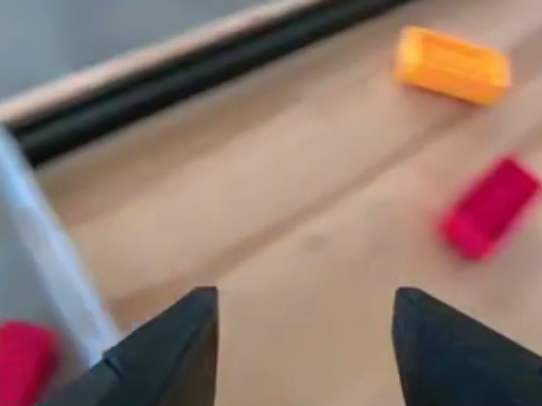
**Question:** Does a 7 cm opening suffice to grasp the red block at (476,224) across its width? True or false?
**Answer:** true

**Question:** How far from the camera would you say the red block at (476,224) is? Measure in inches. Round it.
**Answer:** Estimated at 12 in.

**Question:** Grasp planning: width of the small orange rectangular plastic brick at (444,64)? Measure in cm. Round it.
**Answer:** That'd be about 4 cm.

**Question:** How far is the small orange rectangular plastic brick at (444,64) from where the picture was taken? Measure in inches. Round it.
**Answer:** Depth: 14 in.

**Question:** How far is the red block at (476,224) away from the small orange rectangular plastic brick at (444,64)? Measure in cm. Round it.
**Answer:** About 12 cm, straight-line.

